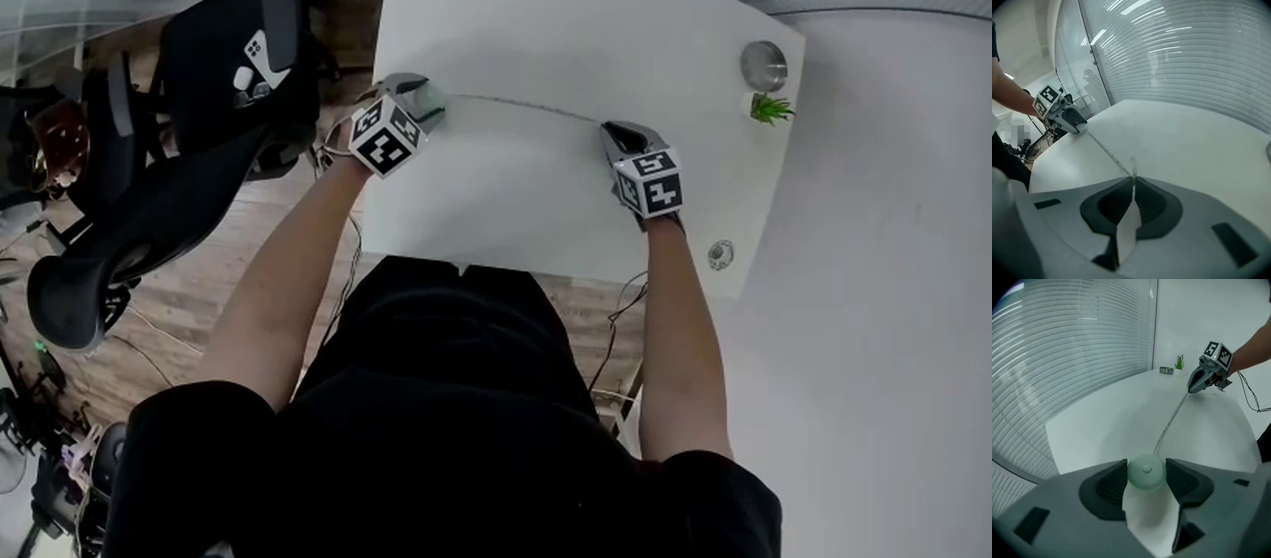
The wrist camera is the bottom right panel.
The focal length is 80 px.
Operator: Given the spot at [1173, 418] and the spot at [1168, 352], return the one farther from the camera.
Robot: the spot at [1168, 352]
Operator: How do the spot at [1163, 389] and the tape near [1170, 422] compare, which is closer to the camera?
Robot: the tape near [1170, 422]
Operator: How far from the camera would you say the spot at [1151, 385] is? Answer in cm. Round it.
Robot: 34 cm
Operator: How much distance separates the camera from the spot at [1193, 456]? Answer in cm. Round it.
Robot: 12 cm
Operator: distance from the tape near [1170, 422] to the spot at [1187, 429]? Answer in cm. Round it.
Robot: 4 cm
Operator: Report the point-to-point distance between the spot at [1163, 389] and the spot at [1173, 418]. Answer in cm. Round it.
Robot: 17 cm
